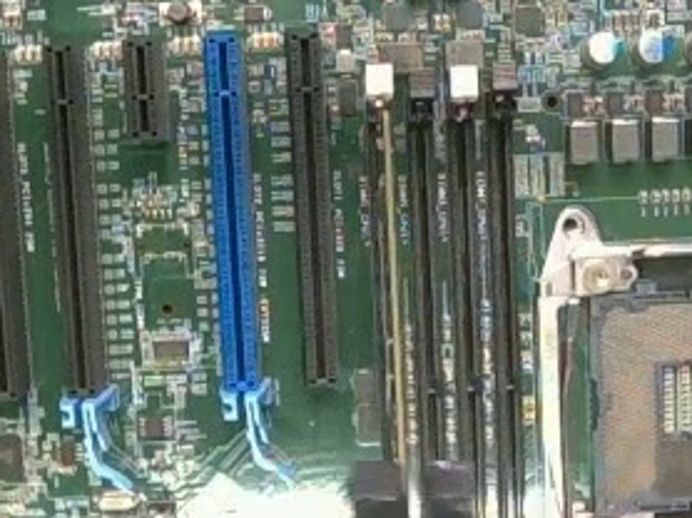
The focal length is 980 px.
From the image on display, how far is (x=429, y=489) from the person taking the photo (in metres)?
0.150

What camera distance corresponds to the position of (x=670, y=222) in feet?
0.837

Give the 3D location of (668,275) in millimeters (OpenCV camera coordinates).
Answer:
(84, 4, 256)

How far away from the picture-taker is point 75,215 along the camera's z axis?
0.249m

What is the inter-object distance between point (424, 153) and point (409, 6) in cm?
3.8

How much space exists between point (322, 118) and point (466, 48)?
0.040m

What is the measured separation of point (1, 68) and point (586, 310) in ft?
0.539

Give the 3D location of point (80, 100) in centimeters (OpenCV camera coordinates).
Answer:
(-6.8, -4.1, 25.0)

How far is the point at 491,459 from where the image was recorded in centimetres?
26.2

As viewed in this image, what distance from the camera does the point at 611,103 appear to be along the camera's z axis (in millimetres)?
251

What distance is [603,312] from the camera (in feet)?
0.840

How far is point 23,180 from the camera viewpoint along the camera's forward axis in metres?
0.256

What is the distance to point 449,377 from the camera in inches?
10.23

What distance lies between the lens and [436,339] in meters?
0.258

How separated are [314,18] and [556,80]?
6.4 cm

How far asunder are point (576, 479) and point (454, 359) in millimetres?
46

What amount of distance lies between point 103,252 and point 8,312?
28 mm

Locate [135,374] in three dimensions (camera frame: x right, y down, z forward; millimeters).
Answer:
(-56, 30, 262)
